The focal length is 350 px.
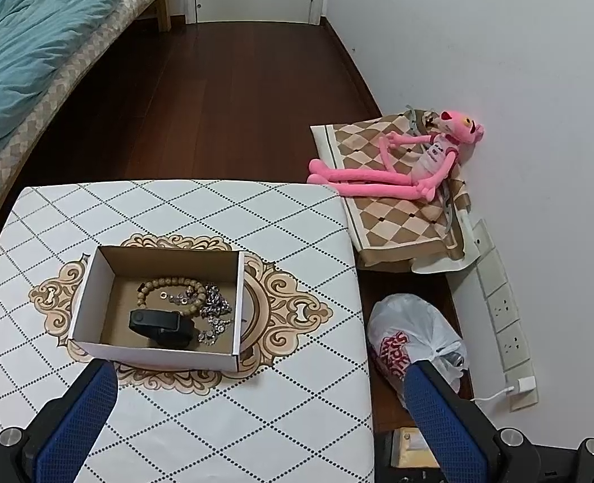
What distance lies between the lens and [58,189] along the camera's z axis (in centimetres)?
49.0

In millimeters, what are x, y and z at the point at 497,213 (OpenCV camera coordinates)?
(464, -69, 701)

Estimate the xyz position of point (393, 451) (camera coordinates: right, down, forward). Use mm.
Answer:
(237, 474, 670)

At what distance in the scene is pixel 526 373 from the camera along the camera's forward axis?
56.3 cm

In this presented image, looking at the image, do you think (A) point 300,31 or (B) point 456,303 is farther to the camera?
(A) point 300,31

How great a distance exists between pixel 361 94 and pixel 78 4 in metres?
1.292

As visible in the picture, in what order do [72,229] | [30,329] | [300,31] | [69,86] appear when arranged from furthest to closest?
[300,31] → [69,86] → [72,229] → [30,329]

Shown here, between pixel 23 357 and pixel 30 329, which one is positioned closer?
pixel 23 357

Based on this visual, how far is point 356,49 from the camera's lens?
1.591 m

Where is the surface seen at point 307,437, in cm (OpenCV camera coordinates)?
(1.6, 21.2, 33.6)

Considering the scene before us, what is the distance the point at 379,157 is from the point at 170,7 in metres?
1.982

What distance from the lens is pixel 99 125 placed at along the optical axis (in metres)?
1.264

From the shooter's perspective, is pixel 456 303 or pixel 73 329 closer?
pixel 73 329

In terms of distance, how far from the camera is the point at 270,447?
1.064 ft

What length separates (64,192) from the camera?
48.7 centimetres

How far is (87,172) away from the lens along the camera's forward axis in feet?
3.614

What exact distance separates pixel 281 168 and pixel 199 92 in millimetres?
631

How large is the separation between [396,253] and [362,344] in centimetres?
41.9

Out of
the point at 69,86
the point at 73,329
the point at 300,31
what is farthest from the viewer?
the point at 300,31

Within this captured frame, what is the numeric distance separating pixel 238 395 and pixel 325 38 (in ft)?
7.516

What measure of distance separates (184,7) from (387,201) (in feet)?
6.820

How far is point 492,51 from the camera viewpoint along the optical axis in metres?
0.635

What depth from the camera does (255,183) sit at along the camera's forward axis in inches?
21.23
